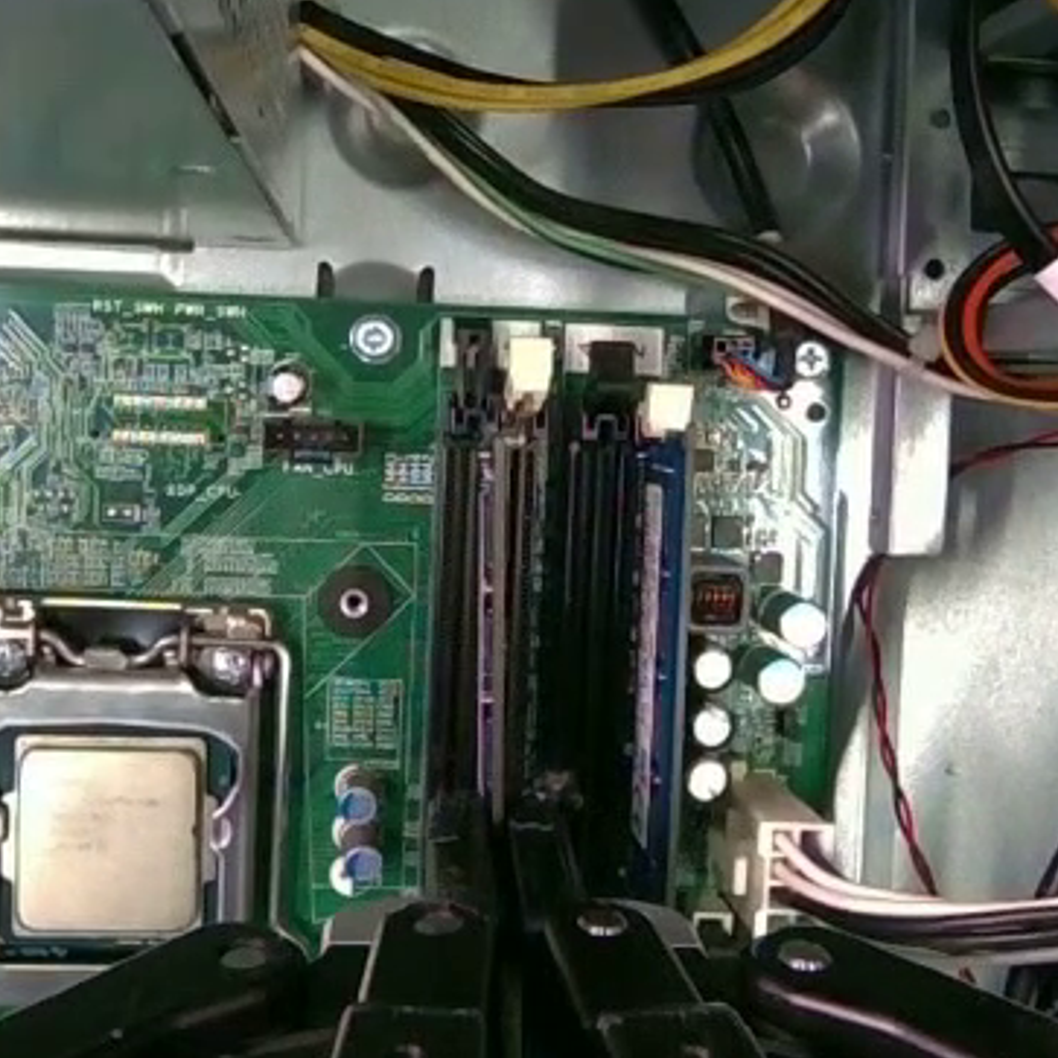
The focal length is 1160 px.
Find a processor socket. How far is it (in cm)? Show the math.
Pixel: (109, 829)
Opposite edges: (107, 738), (107, 937)
Size in pixels = 937 − 738 = 199 px
Physical size ≈ 3.2 cm
Depth = focal length × physical size / size in pixels = 1160 × 3.2 / 199 = 18.7 cm
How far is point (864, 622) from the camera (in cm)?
20.0
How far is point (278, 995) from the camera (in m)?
0.090
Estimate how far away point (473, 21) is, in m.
0.201
